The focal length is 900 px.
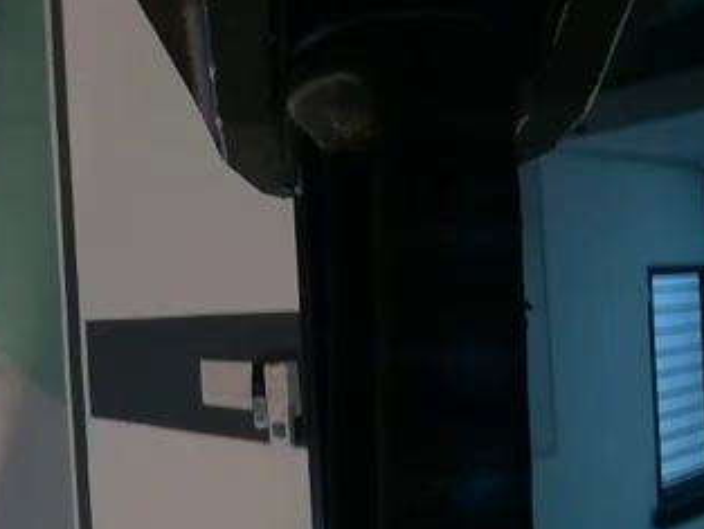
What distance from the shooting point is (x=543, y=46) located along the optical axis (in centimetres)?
7.2

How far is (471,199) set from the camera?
0.066m

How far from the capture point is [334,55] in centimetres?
6.7

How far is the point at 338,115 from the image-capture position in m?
0.070

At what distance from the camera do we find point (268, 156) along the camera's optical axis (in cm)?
8.3

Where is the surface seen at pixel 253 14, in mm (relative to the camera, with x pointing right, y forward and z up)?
(-8, 69, 19)

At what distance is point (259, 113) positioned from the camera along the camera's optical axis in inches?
3.04

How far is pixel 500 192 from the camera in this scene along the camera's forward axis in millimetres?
67

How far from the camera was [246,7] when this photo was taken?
68 mm

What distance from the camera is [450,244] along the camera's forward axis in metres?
0.065
